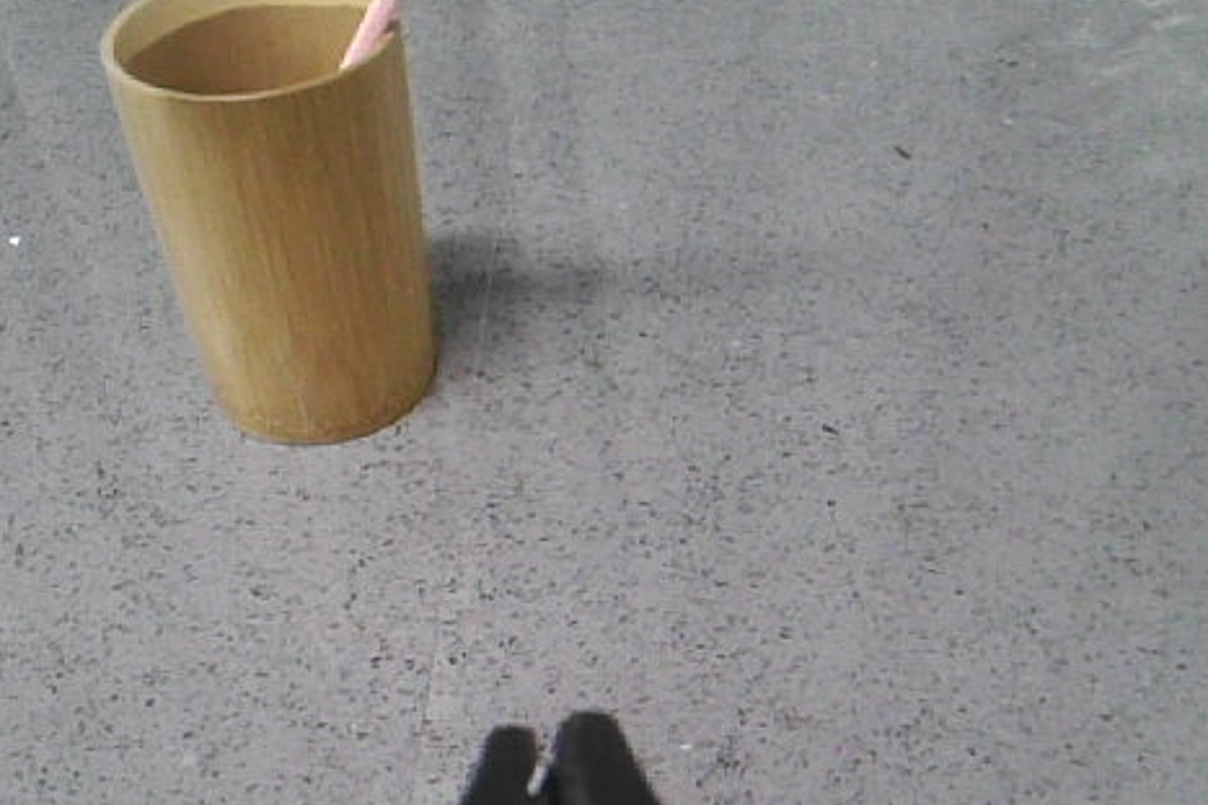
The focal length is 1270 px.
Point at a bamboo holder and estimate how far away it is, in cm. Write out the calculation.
Location: (278, 164)
Endpoints: (161, 239), (414, 164)
Span in the image = sqrt((414 - 161)^2 + (239 - 164)^2) = 264 px
True span ≈ 7.8 cm
Depth = focal length * true span / span in the image = 1270 * 7.8 / 264 = 37.5 cm
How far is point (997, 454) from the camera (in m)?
0.417
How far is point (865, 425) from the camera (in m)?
0.427
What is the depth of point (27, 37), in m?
0.621
